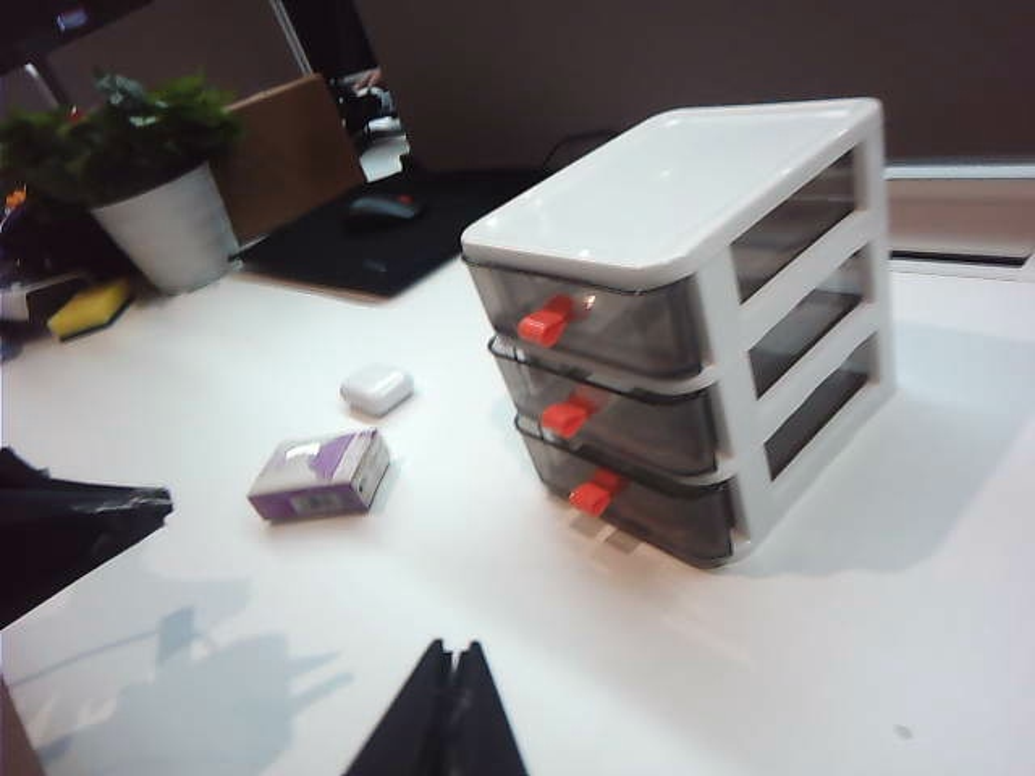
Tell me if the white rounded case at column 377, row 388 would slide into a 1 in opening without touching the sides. no
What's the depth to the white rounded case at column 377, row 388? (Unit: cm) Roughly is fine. around 54 cm
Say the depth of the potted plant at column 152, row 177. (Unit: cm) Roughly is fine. around 91 cm
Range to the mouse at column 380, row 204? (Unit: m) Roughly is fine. around 0.86 m
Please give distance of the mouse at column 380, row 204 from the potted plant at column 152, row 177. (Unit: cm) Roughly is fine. around 30 cm
